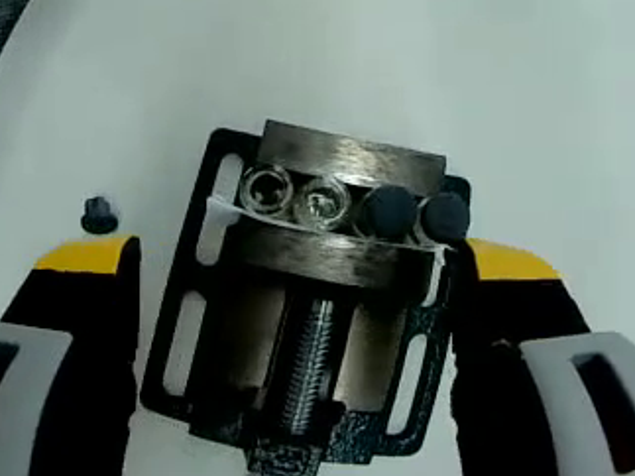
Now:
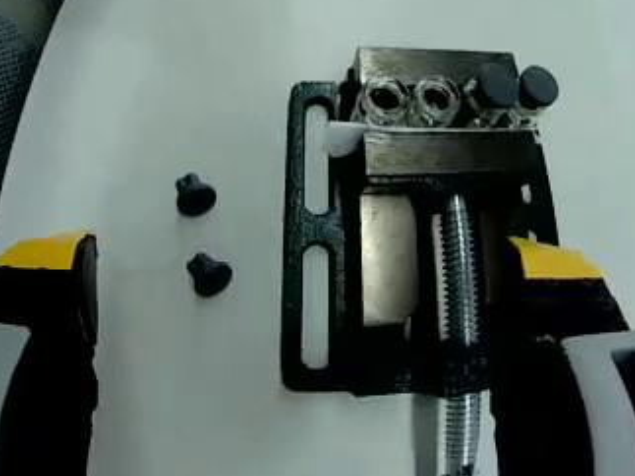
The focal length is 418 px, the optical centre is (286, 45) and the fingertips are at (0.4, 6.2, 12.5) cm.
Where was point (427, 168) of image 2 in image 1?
[298, 269]
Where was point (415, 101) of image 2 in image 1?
[303, 197]
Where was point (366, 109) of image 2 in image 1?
[249, 194]
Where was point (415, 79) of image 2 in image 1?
[313, 172]
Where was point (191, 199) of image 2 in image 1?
[95, 222]
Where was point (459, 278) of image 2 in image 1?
[301, 377]
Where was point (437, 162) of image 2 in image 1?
[310, 265]
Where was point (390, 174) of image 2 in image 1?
[256, 264]
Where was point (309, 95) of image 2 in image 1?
[228, 143]
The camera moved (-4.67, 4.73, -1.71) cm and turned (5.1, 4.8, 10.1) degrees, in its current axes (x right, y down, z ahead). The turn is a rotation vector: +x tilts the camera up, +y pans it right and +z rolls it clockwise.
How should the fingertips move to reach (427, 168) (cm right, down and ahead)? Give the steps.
Match in image 1: (298, 269)
Lens distortion: too large to triangulate
Depth by eye ≈ 15.2 cm
Right of the camera ≈ 5.5 cm
Down from the camera ≈ 4.8 cm
Offset = (right, down, depth) - fingertips = (5.5, 4.8, 15.2) - (0.4, 6.2, 12.5) = (5.1, -1.4, 2.7) cm
Between the fingers? no
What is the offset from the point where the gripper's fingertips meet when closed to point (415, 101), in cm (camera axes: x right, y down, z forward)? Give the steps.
Match in image 1: (303, 197)
Lens distortion: small
Corrected for the turn = (303, 197) rotated by (-5.1, -4.8, -10.1) degrees = (299, 238)
Shift in y = 238 - 101 = 137 px
Pixels from centre = 238 - 45 = 193 px
Depth = (focal length * move down - pixels from centre * move ahead) / shift = (418 * 4.73 - 193 * (-1.71)) / 137 = (1977.14 - (-330.03)) / 137 = 2307.17 / 137 = 16.8 cm
Right of the camera ≈ 5.4 cm
Down from the camera ≈ 2.3 cm
Offset = (right, down, depth) - fingertips = (5.4, 2.3, 16.8) - (0.4, 6.2, 12.5) = (5.0, -3.9, 4.3) cm
Between the fingers? no
